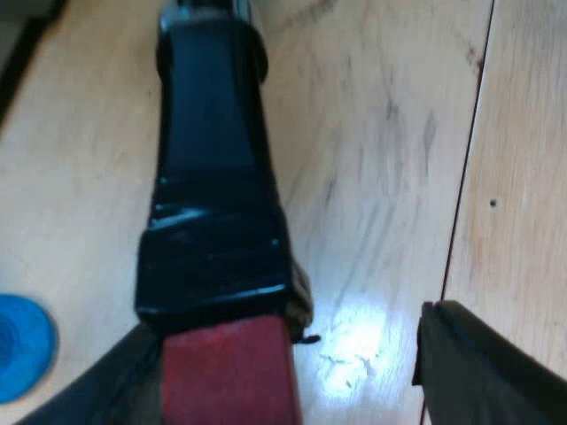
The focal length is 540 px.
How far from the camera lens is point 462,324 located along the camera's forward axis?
102 millimetres

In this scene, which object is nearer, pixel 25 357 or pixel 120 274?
pixel 25 357

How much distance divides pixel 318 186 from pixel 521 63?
13.2 cm

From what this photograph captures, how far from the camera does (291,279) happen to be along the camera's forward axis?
8.5 cm

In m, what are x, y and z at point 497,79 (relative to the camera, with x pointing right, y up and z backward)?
(0.112, 0.080, -0.294)

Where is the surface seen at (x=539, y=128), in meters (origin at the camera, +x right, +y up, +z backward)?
(0.130, 0.051, -0.282)

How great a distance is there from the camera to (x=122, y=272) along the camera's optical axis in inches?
10.57

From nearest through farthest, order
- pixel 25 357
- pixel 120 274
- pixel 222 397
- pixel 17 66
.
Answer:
pixel 222 397 < pixel 25 357 < pixel 120 274 < pixel 17 66

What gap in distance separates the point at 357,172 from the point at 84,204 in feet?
0.470

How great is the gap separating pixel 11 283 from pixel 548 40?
312mm

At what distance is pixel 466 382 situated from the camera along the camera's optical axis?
94mm

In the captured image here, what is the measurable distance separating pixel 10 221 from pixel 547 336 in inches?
10.60

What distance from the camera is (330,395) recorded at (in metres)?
0.245

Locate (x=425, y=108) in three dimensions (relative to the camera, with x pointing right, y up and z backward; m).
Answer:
(0.073, 0.063, -0.291)

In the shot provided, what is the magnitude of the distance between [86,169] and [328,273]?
14.0 centimetres

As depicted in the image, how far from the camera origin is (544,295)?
0.833 ft

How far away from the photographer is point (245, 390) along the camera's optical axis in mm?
82

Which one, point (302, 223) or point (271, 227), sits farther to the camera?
point (302, 223)

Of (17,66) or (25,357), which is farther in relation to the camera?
(17,66)

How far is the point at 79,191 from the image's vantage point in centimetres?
28.4

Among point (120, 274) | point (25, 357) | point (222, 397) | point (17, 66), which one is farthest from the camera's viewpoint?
point (17, 66)

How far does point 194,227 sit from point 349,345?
0.577 feet

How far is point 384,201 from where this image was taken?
0.274 meters
